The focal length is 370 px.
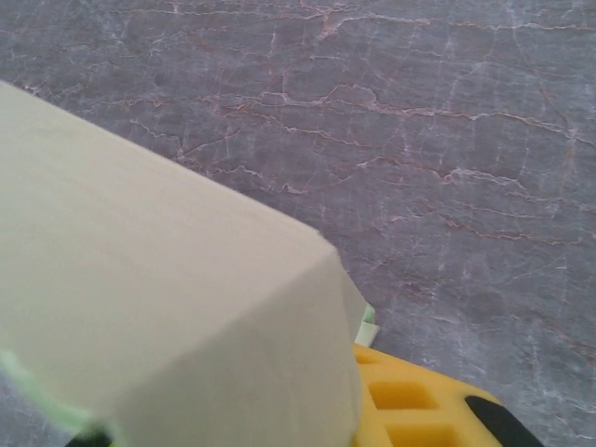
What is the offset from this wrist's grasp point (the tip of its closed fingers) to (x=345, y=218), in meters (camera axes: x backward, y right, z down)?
(-0.113, 0.024, -0.036)

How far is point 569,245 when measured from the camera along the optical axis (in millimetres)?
176

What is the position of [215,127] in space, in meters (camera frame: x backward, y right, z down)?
(-0.249, -0.059, -0.064)

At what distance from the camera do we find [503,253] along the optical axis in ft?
0.596

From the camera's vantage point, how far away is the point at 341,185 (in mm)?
214

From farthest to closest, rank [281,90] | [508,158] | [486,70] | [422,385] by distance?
1. [281,90]
2. [486,70]
3. [508,158]
4. [422,385]

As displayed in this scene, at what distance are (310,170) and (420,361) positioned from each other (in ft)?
0.395

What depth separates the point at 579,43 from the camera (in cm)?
21.1

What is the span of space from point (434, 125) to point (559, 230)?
0.086m

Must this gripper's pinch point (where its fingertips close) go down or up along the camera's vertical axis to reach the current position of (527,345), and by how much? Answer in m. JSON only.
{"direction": "down", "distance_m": 0.023}

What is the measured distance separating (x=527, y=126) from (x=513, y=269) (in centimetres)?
8.3

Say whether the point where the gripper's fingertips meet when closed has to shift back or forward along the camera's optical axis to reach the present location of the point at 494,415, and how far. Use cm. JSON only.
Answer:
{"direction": "back", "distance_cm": 3.6}

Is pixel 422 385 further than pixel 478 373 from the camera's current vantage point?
No

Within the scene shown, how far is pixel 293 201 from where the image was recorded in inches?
8.55

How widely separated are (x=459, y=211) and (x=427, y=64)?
10.1 cm

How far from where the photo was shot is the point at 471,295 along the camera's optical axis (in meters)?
0.178

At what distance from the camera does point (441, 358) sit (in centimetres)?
17.2

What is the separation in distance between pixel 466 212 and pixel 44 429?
0.262 metres

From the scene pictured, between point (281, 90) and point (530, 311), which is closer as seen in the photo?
point (530, 311)

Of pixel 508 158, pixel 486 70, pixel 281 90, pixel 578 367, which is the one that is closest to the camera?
pixel 578 367

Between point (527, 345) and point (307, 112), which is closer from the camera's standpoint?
point (527, 345)

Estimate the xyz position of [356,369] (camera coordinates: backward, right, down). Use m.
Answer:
(-0.071, 0.011, 0.029)

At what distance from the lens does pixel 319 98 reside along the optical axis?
0.782 feet

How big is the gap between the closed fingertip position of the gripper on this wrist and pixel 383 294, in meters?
0.103

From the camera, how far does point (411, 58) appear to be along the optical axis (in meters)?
0.233

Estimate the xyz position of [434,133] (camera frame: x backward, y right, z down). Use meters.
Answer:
(-0.212, 0.077, -0.051)

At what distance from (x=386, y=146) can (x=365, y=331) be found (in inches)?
4.22
